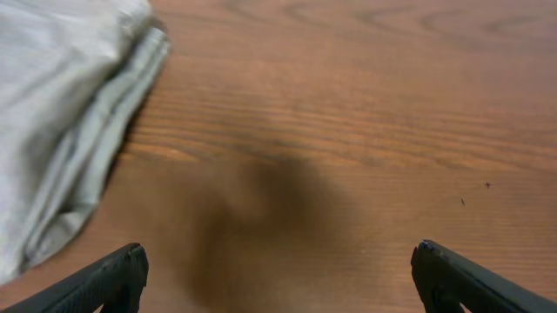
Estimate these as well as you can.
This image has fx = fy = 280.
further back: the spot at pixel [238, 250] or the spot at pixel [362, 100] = The spot at pixel [362, 100].
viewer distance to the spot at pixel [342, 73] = 34.4 centimeters.
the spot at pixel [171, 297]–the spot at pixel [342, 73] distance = 29.2 centimeters.
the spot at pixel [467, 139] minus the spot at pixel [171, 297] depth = 10.3 centimeters.
